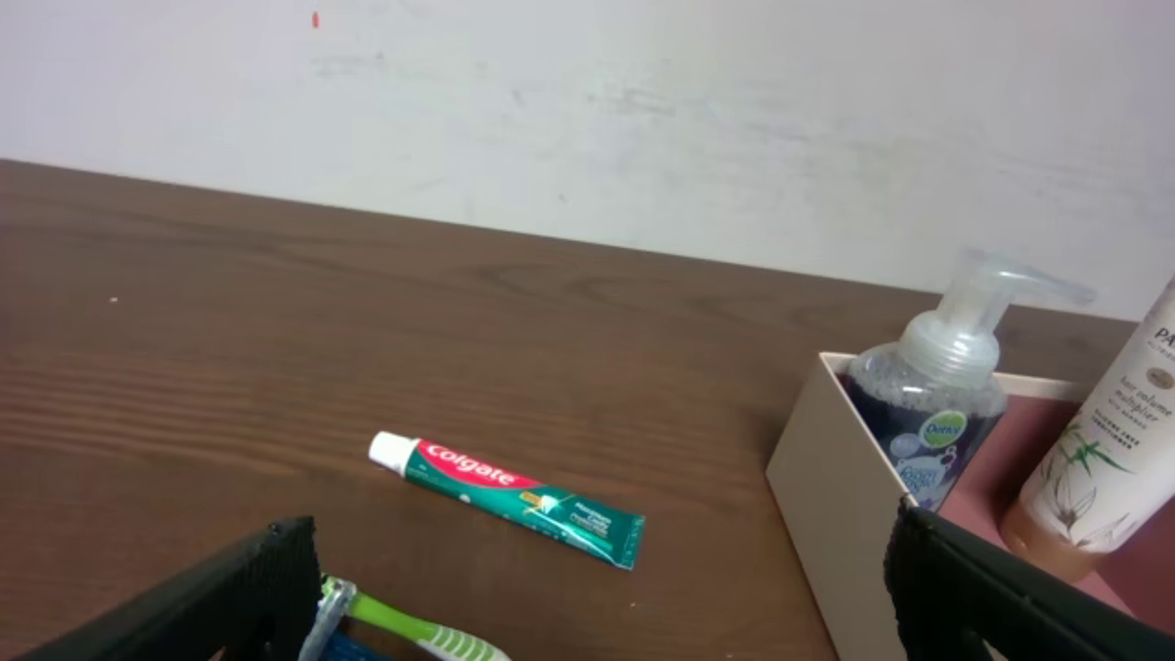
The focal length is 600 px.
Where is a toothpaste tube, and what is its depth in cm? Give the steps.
Pixel: (597, 529)
Edge pixels: (369, 450), (637, 544)
Size in the image = √((637 − 369)² + (544 − 450)²) = 284 px
True size ≈ 14.5 cm
Distance = focal length × true size / size in the image = 600 × 14.5 / 284 = 30.6 cm
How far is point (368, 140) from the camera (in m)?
0.554
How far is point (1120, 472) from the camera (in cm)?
29.2
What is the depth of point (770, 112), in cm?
55.5
